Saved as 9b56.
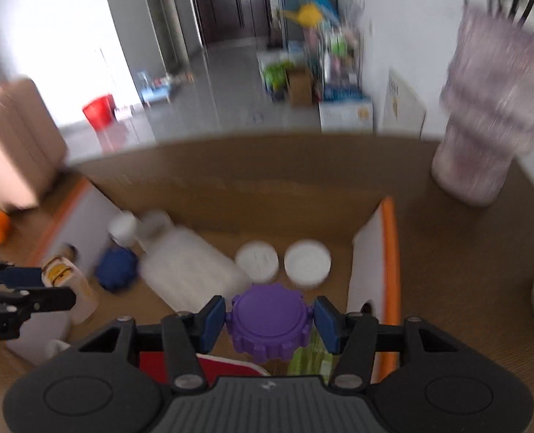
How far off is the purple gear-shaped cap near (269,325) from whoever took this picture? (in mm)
The camera is 117mm from the purple gear-shaped cap near (269,325).

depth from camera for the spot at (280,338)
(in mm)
About 111mm from the camera.

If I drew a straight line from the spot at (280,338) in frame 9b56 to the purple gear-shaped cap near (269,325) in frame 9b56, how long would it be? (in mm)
Around 9mm, point to point.

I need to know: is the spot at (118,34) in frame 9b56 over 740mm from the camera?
yes

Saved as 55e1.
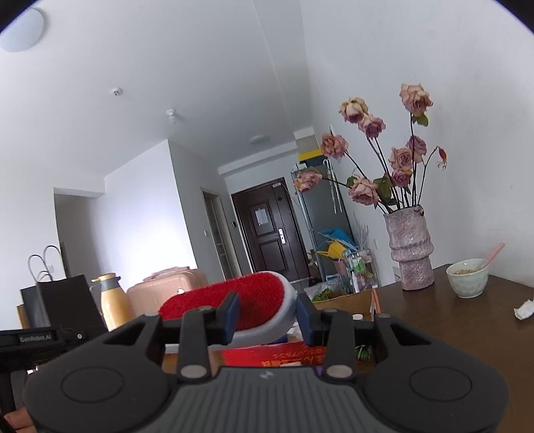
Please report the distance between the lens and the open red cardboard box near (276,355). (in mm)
That's 430mm.

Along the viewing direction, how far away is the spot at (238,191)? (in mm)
It's about 5063mm away.

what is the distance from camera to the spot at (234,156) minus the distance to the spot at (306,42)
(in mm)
Approximately 2853mm.

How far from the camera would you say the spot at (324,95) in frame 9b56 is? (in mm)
About 1542mm.

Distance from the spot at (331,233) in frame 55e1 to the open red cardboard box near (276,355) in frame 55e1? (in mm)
Around 2565mm.

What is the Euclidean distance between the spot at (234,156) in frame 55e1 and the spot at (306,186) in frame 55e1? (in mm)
Somewhere around 4184mm.

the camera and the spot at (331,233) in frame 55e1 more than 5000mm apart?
no

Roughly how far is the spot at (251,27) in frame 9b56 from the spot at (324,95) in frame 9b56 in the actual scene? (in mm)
~2984mm

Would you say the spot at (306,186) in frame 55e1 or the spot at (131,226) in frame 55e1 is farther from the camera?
Probably the spot at (131,226) in frame 55e1.

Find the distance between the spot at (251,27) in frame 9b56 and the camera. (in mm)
Roughly 3471mm from the viewpoint.

